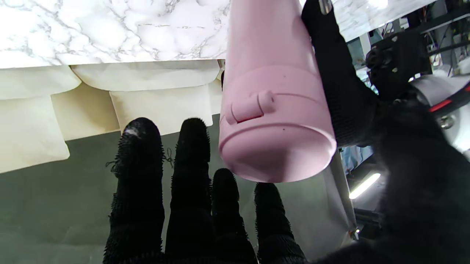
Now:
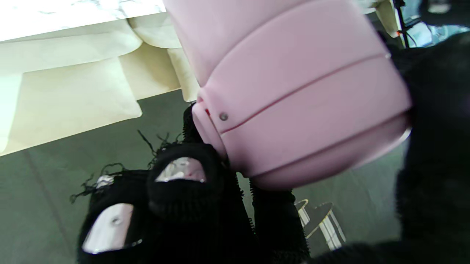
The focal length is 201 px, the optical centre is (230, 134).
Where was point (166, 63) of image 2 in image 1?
[105, 105]
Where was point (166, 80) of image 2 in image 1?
[104, 121]
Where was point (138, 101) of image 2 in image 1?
[66, 142]
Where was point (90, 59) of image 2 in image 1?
[15, 96]
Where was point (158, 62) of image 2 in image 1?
[96, 103]
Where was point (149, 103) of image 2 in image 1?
[80, 145]
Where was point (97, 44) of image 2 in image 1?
[26, 81]
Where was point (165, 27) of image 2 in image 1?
[109, 71]
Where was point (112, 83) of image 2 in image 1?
[39, 122]
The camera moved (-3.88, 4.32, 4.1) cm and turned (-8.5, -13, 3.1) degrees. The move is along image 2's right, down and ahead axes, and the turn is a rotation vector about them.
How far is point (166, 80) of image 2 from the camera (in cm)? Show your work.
Match in image 1: (104, 121)
Lens distortion: small
Corrected for the turn = (104, 121) rotated by (8.5, 13, -3.1) degrees = (158, 99)
Parallax in y = 99 - 80 = 19 px
Pixels from centre = 99 - 134 = -35 px
Depth = (focal length × move down - pixels from centre × move ahead) / parallax = (201 × 4.32 - (-35) × 4.1) / 19 = (868.32 - (-143.5)) / 19 = 1011.82 / 19 = 53.3 cm
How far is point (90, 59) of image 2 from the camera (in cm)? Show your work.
Match in image 1: (15, 96)
Lens distortion: small
Corrected for the turn = (15, 96) rotated by (8.5, 13, -3.1) degrees = (88, 83)
Parallax in y = 83 - 59 = 24 px
Pixels from centre = 83 - 134 = -51 px
Depth = (focal length × move down - pixels from centre × move ahead) / parallax = (201 × 4.32 - (-51) × 4.1) / 24 = (868.32 - (-209.1)) / 24 = 1077.42 / 24 = 44.9 cm
